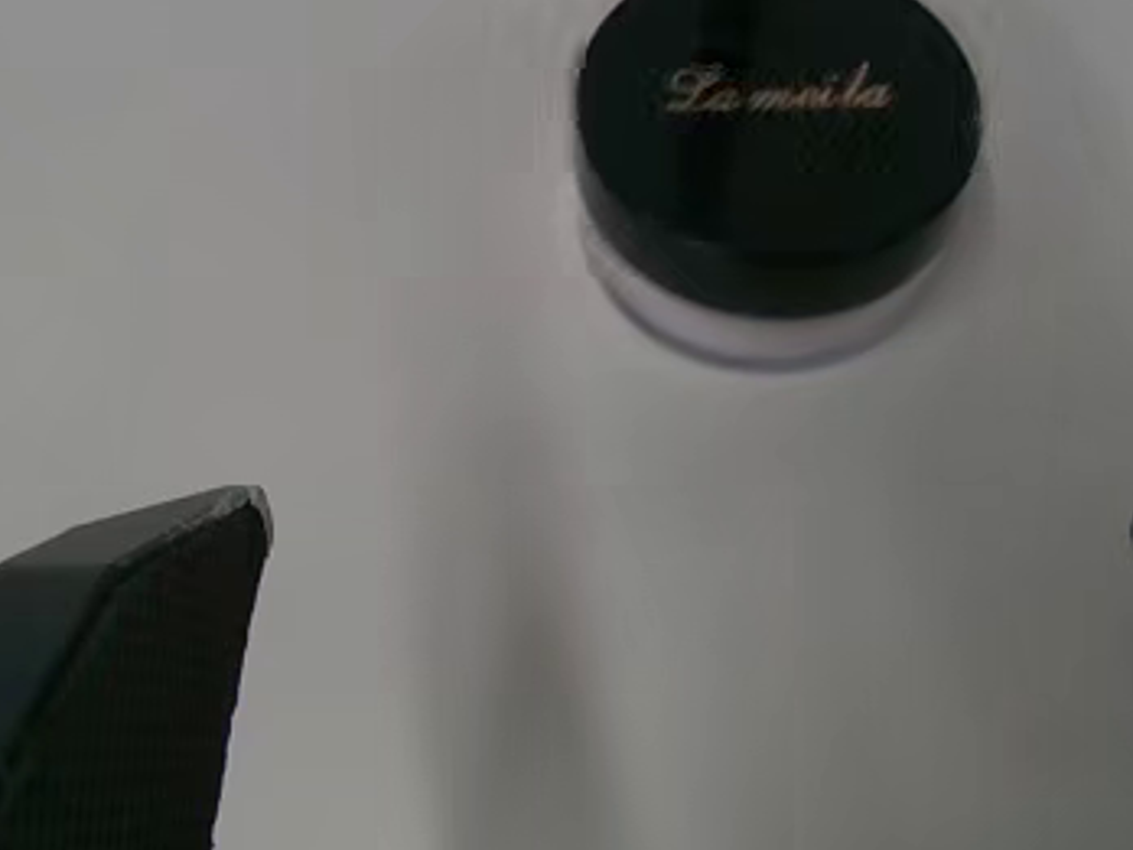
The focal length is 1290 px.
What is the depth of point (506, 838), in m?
0.148
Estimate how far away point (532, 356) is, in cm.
17.9
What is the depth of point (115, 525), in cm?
8.6
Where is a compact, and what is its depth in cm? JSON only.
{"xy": [776, 105], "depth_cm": 16.4}
